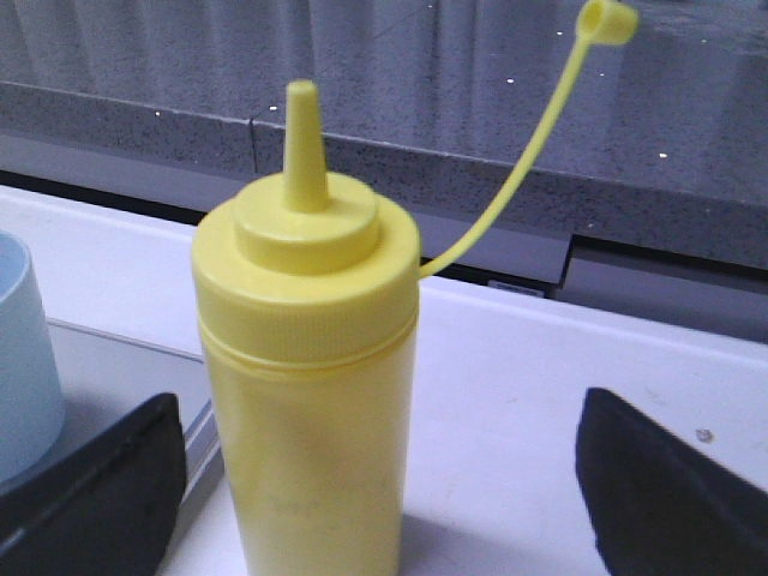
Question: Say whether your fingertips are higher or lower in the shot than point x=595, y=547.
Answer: The fingertips are higher in the shot.

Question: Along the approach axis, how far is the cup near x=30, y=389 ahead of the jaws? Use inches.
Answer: Close to 3.9 in.

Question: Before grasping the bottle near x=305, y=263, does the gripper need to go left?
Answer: yes

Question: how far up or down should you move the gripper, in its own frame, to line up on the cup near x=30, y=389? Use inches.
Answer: It's 2.0 in down in the gripper's frame.

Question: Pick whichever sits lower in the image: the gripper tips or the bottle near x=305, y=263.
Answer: In the image, the gripper tips appear lower than the bottle near x=305, y=263.

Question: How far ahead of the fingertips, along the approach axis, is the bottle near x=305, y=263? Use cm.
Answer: Roughly 3.2 cm.

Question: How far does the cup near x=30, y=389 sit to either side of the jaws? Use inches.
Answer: Just about 5.4 in left.

